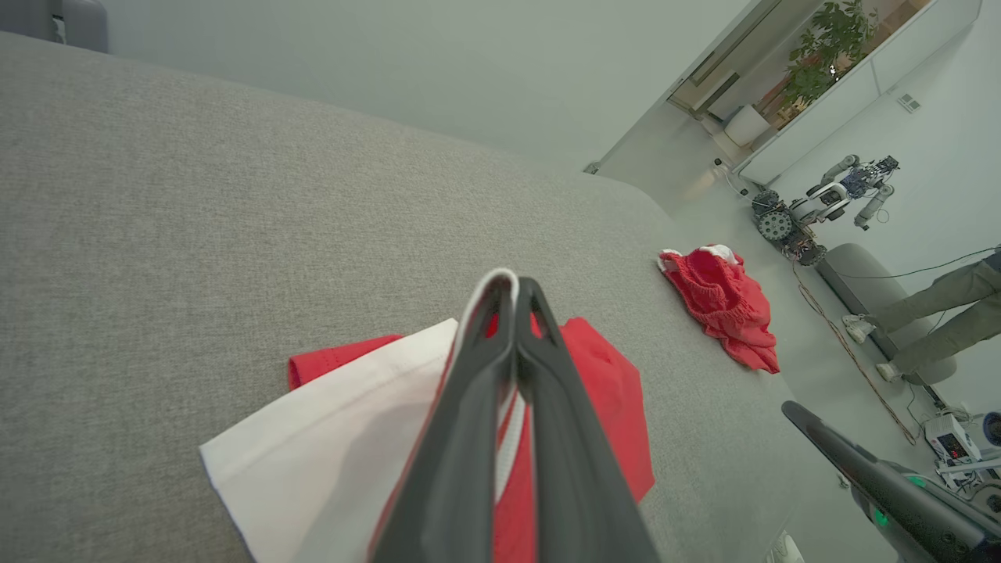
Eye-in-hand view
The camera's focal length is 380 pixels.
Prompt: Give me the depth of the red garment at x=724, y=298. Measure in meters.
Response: 0.404 meters

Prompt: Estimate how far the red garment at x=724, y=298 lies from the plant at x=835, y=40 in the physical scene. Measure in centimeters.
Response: 409.2 centimeters

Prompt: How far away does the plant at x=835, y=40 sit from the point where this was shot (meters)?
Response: 2.988 meters

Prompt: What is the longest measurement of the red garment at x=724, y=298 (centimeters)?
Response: 17.7 centimeters

